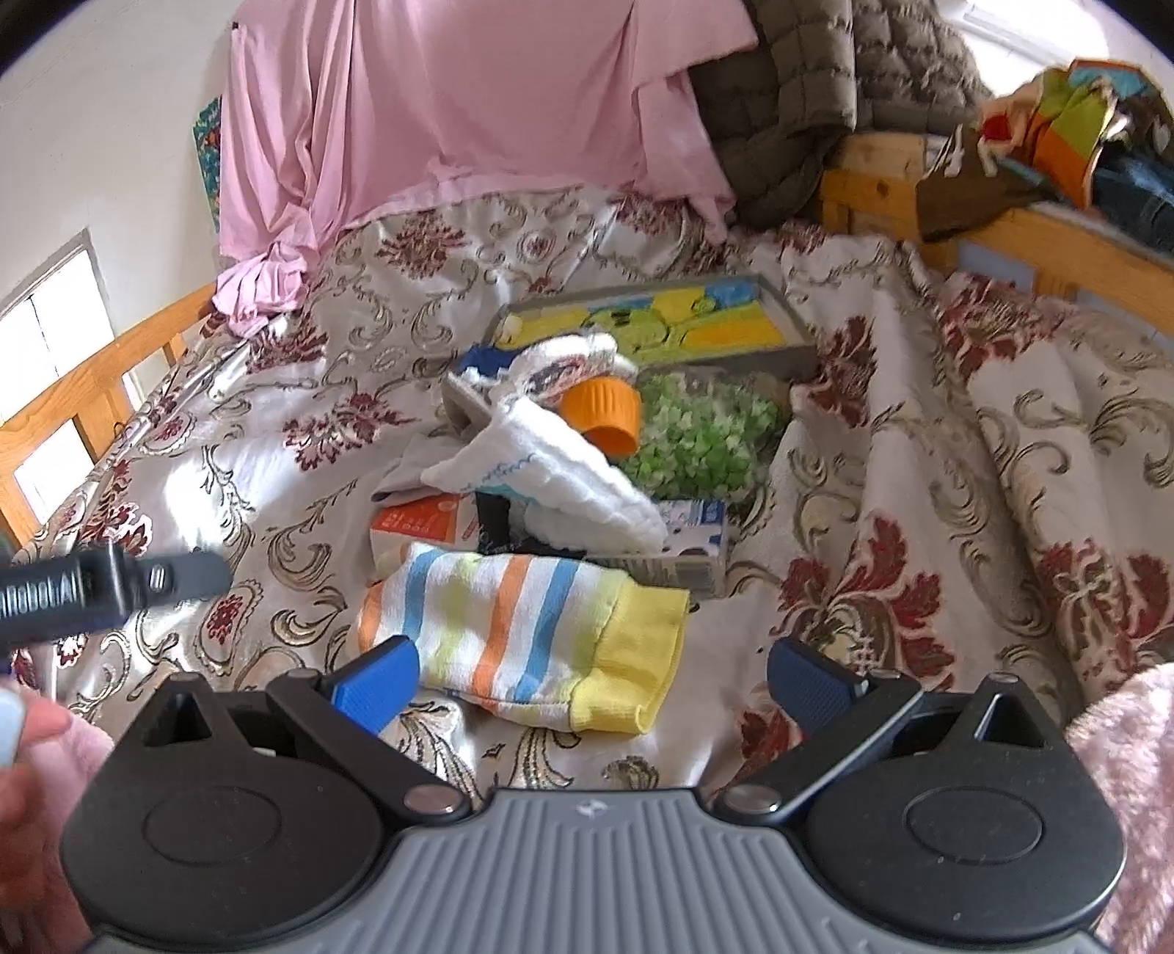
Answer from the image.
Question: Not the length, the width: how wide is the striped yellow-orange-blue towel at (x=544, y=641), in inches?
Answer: Just about 3.3 inches.

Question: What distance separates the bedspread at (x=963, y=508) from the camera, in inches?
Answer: Roughly 11.4 inches from the viewpoint.

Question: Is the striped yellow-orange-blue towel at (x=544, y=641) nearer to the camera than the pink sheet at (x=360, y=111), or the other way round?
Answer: Closer: the striped yellow-orange-blue towel

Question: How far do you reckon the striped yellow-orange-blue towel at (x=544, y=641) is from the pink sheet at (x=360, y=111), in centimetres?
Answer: About 122.9 centimetres, straight-line.

